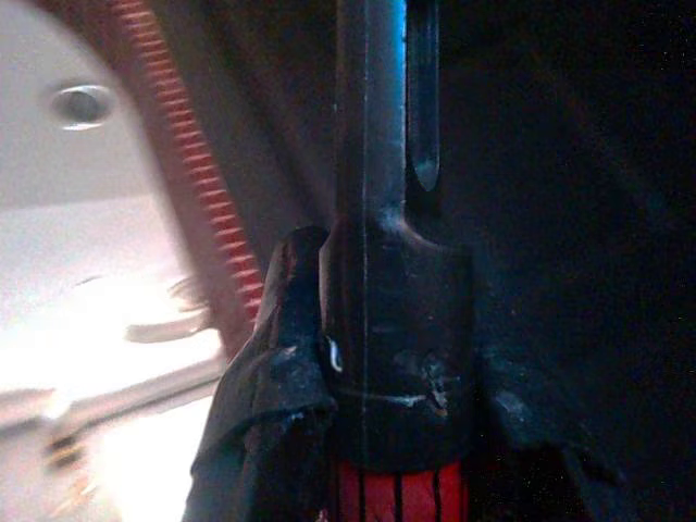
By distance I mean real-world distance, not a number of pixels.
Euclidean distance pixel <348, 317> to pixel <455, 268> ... 15 mm.
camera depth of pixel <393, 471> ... 57 mm.
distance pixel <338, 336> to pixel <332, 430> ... 13 mm.
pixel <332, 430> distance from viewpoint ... 60 mm.
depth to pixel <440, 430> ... 56 mm.
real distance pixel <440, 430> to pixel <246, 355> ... 28 mm.
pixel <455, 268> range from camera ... 55 mm.
